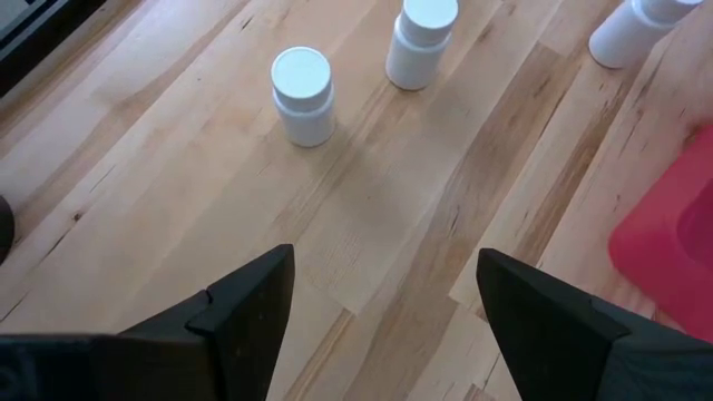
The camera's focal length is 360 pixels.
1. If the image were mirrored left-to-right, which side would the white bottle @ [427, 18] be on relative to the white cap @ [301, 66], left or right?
Left
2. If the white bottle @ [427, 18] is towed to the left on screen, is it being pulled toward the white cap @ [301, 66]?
Yes
